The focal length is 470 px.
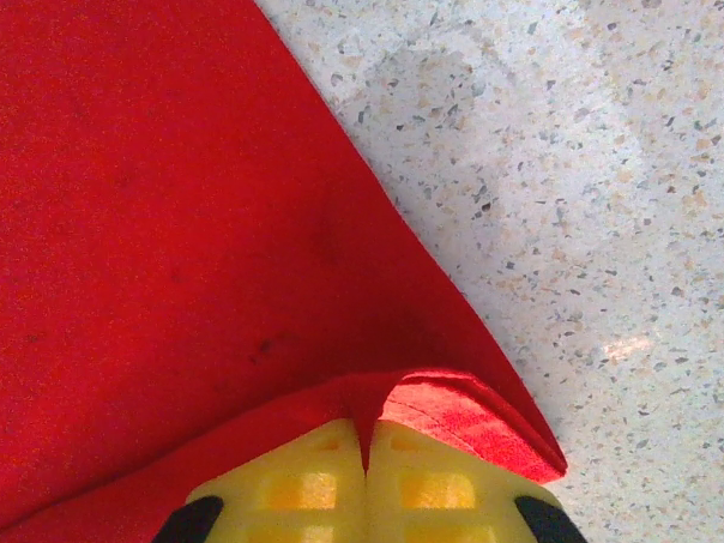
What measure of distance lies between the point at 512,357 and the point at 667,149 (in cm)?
7.7

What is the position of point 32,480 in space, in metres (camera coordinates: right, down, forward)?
(-0.133, 0.084, 0.187)

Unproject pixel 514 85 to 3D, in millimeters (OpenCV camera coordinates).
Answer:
(42, -52, 130)

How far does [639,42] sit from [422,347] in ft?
0.340

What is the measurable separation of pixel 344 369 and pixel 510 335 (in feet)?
0.184

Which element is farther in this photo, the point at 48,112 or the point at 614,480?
the point at 614,480

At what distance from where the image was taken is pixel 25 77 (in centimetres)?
14.0

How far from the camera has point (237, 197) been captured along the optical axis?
14.7 centimetres

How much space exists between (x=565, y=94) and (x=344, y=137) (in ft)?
0.206

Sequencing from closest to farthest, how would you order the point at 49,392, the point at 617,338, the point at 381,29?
the point at 381,29 → the point at 617,338 → the point at 49,392

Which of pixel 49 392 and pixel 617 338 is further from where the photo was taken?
pixel 49 392

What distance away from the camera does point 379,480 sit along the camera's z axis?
0.221 ft

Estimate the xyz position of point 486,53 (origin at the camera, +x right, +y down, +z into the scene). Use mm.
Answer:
(34, -60, 128)

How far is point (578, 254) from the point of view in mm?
143

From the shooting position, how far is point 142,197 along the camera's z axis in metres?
0.151

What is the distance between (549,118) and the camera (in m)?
0.131

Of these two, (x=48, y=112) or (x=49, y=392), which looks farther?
(x=49, y=392)

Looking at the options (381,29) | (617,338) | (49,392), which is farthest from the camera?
(49,392)

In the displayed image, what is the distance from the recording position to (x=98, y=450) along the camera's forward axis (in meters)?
0.180

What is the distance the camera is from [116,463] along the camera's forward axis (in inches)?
7.13

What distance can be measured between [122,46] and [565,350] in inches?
6.52

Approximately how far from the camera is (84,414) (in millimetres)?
177

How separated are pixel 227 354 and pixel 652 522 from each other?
0.169m
